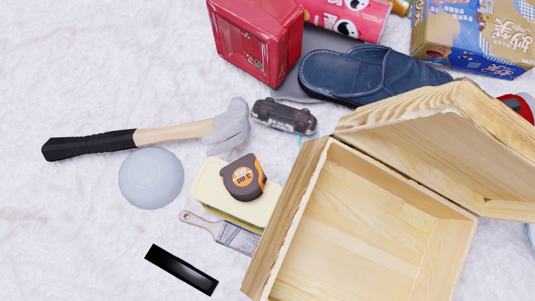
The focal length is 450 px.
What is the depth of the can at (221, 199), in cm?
69.0
